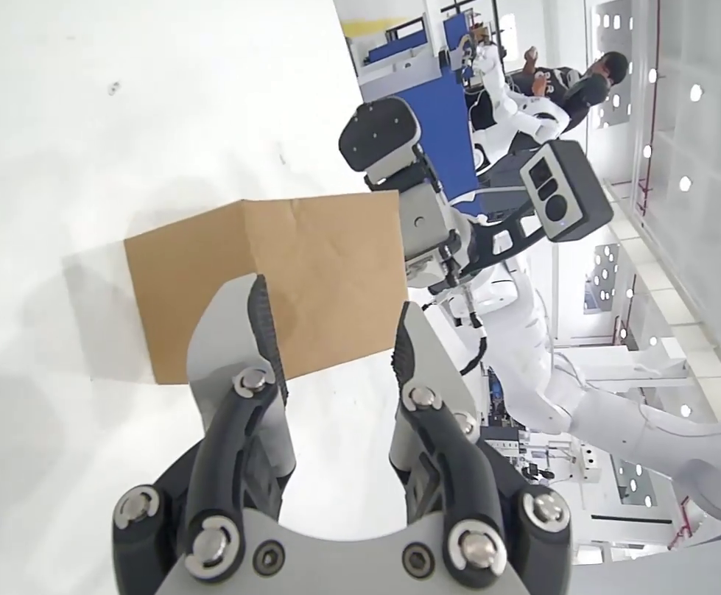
**Question:** What's the spatial distance between the carton at pixel [332, 280] and point [72, 137]? Tell me briefly.
**Answer:** About 6 inches.

**Question:** What's the spatial distance between point [43, 32] and point [358, 124]? Tell me briefly.
**Answer:** About 7 inches.

**Question:** What's the spatial distance between point [89, 535] and point [160, 58]? Tell me briefly.
**Answer:** About 10 inches.

**Question:** How far into the scene is the carton at pixel [332, 280], counting from the camera? Tell me briefly.
**Answer:** 7 inches, roughly.

**Question:** Check which of point [420, 362] and point [43, 32] is farther from the camera. Tell me briefly.
**Answer:** It's point [43, 32].

**Question:** Which is further off, point [72, 137] or point [160, 58]? Tell me briefly.
**Answer:** Point [160, 58] sits farther back.

